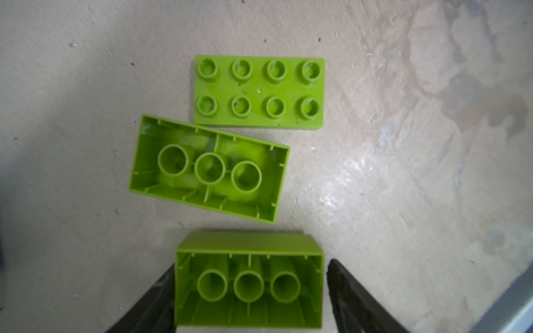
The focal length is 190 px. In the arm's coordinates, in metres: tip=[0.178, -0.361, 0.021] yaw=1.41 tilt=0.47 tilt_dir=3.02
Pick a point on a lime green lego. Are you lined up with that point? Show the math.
Lime green lego: pixel (249, 289)
Where the gripper would land: (254, 268)
Error right in the image ≈ -0.002 m
Error up in the image ≈ -0.003 m
Image right, in the arm's axes = (cos(yaw), sin(yaw)) = (cos(1.41), sin(1.41)) = (0.160, 0.987)
Image up, in the arm's axes = (-sin(yaw), cos(yaw)) = (-0.987, 0.160)
Move = error right * image right + error up * image up = -0.002 * (0.160, 0.987) + (-0.003) * (-0.987, 0.160) = (0.003, -0.002) m
New position = tip + move = (0.178, -0.361) + (0.003, -0.002) = (0.181, -0.363) m
Distance to move = sqrt(0.003^2 + (-0.002)^2) = 0.004 m
Lined up (within 0.02 m)? 0.004 < 0.02, so yes
